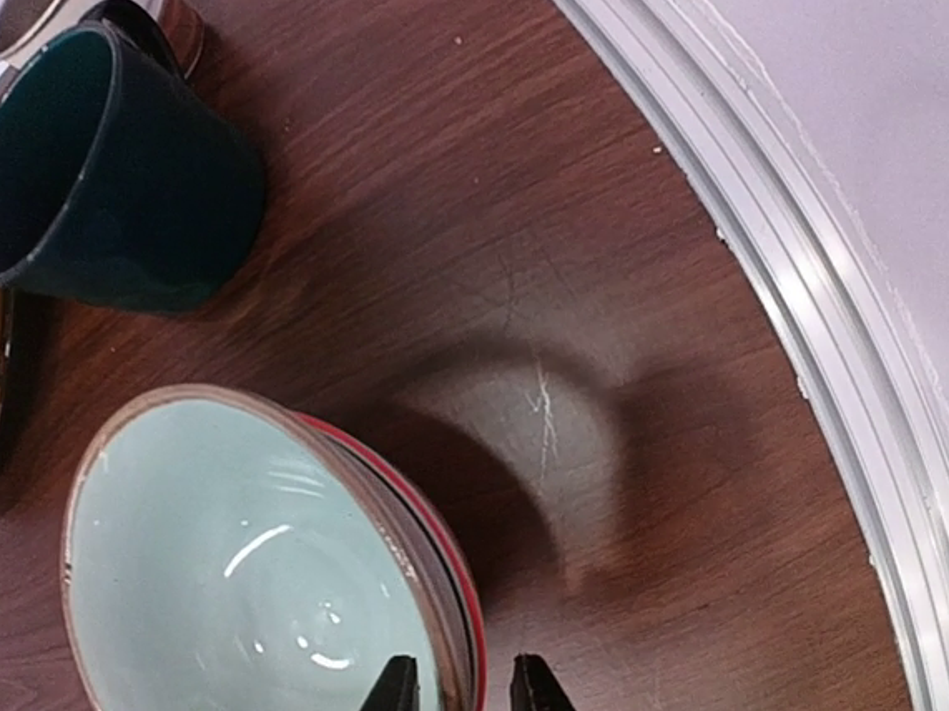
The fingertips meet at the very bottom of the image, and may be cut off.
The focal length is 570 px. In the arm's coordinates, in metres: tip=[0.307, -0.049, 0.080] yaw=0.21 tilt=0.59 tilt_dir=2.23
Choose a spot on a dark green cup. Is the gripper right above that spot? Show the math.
Dark green cup: pixel (117, 195)
Going straight down, the gripper lands at: (464, 683)
Error right in the picture: about -0.096 m
Error up in the picture: about 0.110 m
Picture right, in the arm's axes = (cos(yaw), sin(yaw)) = (cos(0.21), sin(0.21)) = (0.978, 0.208)
Picture up, in the arm's axes = (-sin(yaw), cos(yaw)) = (-0.208, 0.978)
Move = error right * picture right + error up * picture up = -0.096 * (0.978, 0.208) + 0.110 * (-0.208, 0.978) = (-0.117, 0.088) m
Goal = tip + move = (0.307, -0.049) + (-0.117, 0.088) = (0.190, 0.039) m
Length of the move = sqrt((-0.117)^2 + 0.088^2) = 0.146 m
Lined up (within 0.02 m)? 0.146 >= 0.02, so no
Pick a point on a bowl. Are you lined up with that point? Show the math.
Bowl: pixel (250, 577)
Going straight down, the gripper lands at: (464, 683)
Error right in the picture: about -0.076 m
Error up in the picture: about 0.005 m
Picture right, in the arm's axes = (cos(yaw), sin(yaw)) = (cos(0.21), sin(0.21)) = (0.978, 0.208)
Picture up, in the arm's axes = (-sin(yaw), cos(yaw)) = (-0.208, 0.978)
Move = error right * picture right + error up * picture up = -0.076 * (0.978, 0.208) + 0.005 * (-0.208, 0.978) = (-0.075, -0.011) m
Goal = tip + move = (0.307, -0.049) + (-0.075, -0.011) = (0.232, -0.060) m
Length of the move = sqrt((-0.075)^2 + (-0.011)^2) = 0.076 m
Lined up (within 0.02 m)? 0.076 >= 0.02, so no
